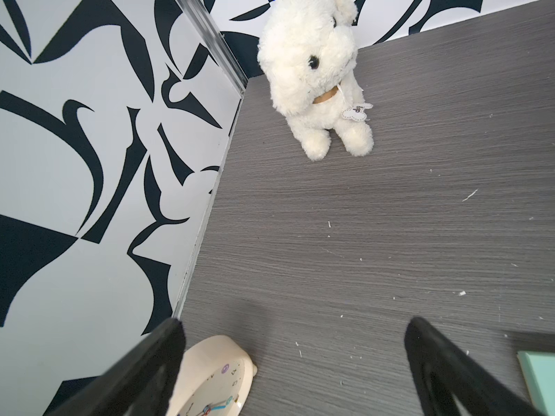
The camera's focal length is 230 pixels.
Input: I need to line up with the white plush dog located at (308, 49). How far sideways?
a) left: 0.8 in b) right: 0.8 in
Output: b
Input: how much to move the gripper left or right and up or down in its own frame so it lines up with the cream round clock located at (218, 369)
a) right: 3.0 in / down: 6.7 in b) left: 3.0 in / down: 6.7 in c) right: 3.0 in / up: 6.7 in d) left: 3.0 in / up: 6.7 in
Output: b
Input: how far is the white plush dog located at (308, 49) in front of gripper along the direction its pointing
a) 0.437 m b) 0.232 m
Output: b
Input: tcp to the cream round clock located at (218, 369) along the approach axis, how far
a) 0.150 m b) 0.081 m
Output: b
